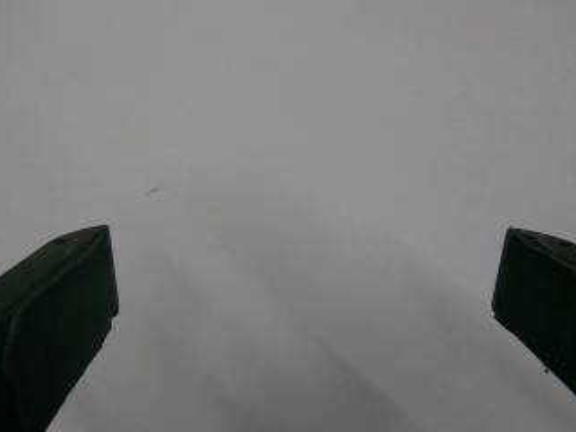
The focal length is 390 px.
Prompt: Based on this photo, what's the distance between the spot at pixel x=402, y=83 and the spot at pixel x=339, y=269?
A: 6.2 centimeters
B: 12.7 centimeters
Response: B

Prompt: How much distance separates the camera from the spot at pixel x=524, y=179?
A: 12.2 centimeters
B: 19.2 centimeters
C: 30.4 centimeters
Response: B

Prompt: From where this photo was taken, how far away is the spot at pixel x=402, y=83?
A: 41.1 centimeters
B: 22.6 centimeters
C: 12.4 centimeters
Response: B

Prompt: How much is the distance from the spot at pixel x=261, y=107 to the spot at pixel x=308, y=281?
A: 15.1 centimeters
B: 6.8 centimeters
C: 22.5 centimeters
D: 10.1 centimeters
Response: D

Prompt: Which one is closer up, the spot at pixel x=339, y=269 or the spot at pixel x=54, y=139?
A: the spot at pixel x=339, y=269
B: the spot at pixel x=54, y=139
Response: A

Prompt: What's the distance from my viewpoint to the spot at pixel x=558, y=382?
A: 14.0 centimeters
B: 30.3 centimeters
Response: A

Prompt: Could you estimate how far the spot at pixel x=261, y=107 is from the camera?
A: 34.8 centimeters
B: 20.7 centimeters
Response: B

Prompt: Estimate how far from the lens the spot at pixel x=308, y=281 is.
A: 23.6 centimeters
B: 15.3 centimeters
Response: B

